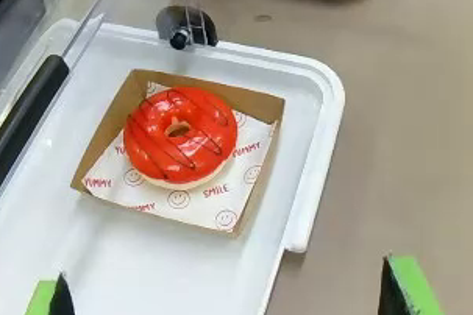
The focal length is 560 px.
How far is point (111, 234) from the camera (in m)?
0.438
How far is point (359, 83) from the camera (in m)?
0.516
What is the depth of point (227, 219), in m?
0.434
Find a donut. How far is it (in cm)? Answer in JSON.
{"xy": [180, 134], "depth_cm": 47.0}
